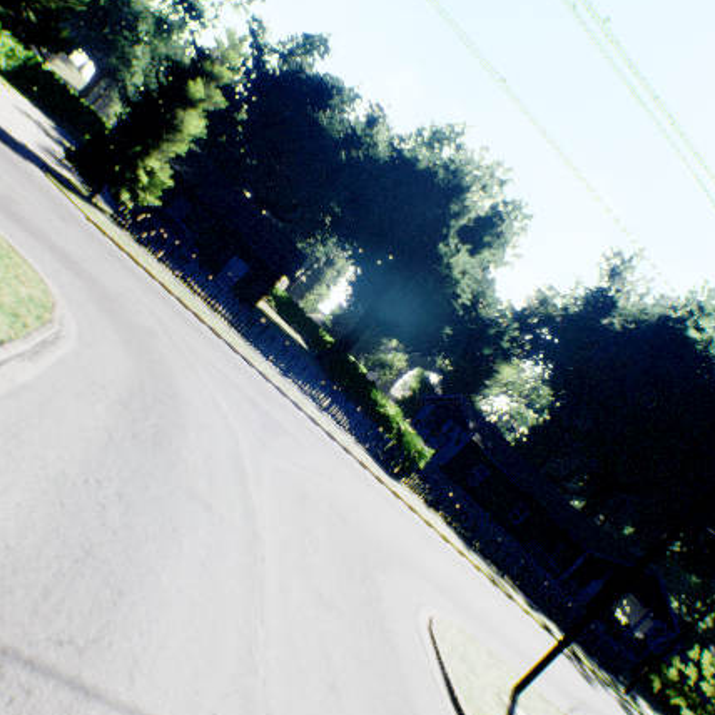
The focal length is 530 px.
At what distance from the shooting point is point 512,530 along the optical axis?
1710 inches

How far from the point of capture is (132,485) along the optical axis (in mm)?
6553

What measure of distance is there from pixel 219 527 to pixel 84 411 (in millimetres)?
2448

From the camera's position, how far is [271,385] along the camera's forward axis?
66.3ft

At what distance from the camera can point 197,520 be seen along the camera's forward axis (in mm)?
7154

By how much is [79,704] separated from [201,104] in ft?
74.7

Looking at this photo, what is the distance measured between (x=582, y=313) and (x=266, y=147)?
4287 cm

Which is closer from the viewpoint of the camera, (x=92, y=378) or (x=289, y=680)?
(x=289, y=680)

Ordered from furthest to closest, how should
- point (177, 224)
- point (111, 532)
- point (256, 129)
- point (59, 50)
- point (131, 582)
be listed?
point (256, 129), point (59, 50), point (177, 224), point (111, 532), point (131, 582)

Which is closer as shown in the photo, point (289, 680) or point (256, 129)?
point (289, 680)

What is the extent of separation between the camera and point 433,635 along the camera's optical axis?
1089 cm

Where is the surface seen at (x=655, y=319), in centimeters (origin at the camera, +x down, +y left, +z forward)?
(-429, -3333, 6181)

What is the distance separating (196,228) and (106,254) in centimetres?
1889

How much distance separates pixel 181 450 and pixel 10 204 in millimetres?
8172

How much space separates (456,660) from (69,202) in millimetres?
17685

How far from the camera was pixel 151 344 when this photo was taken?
11.9m

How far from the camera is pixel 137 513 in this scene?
614cm

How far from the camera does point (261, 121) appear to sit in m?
53.9

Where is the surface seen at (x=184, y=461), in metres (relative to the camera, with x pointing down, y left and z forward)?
(1.64, 2.74, 8.31)

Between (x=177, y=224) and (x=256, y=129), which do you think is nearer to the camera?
(x=177, y=224)

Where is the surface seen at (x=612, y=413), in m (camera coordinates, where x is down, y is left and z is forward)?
(6.24, -28.48, 61.74)

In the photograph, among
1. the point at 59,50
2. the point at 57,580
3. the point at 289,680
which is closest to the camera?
the point at 57,580

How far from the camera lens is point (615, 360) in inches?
2304
